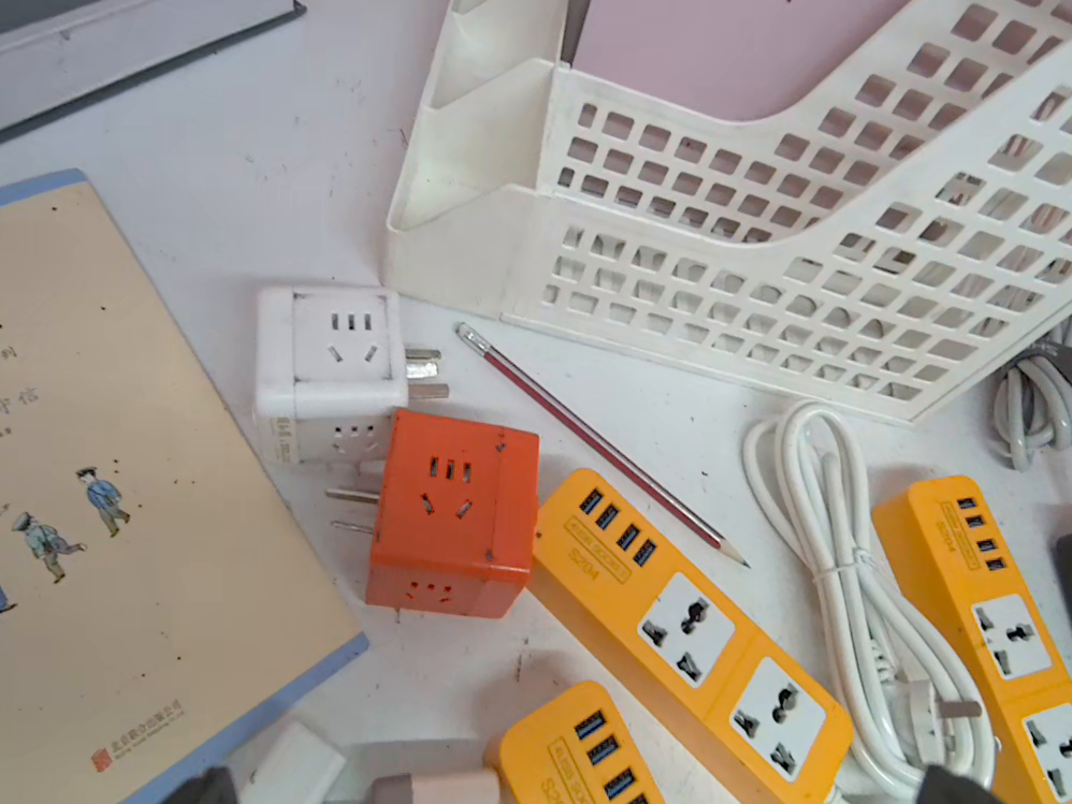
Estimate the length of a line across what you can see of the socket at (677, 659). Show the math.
True span ~ 5.6 cm
Edges: (639, 698), (734, 603)
Span in pixels = sqrt((734 - 639)**2 + (698 - 603)**2) = 134 px
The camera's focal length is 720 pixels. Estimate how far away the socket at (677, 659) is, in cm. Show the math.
Distance = focal length * true span / span in pixels = 720 * 5.6 / 134 = 30.1 cm
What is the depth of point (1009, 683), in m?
0.335
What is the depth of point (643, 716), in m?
0.311
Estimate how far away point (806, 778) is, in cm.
28.7
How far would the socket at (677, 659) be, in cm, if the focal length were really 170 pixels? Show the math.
Distance = focal length * true span / span in pixels = 170 * 5.6 / 134 = 7.1 cm
